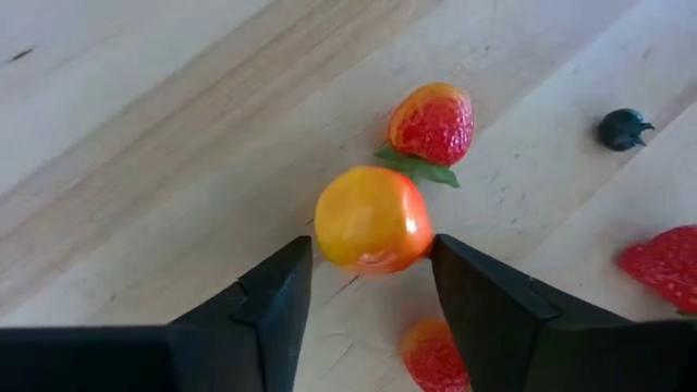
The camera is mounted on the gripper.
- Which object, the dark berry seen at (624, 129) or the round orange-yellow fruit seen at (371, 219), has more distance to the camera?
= dark berry
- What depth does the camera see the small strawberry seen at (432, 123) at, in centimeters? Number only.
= 10.2
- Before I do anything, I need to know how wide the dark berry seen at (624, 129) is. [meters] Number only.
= 0.017
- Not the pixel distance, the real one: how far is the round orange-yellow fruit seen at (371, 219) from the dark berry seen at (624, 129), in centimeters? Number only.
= 10.2
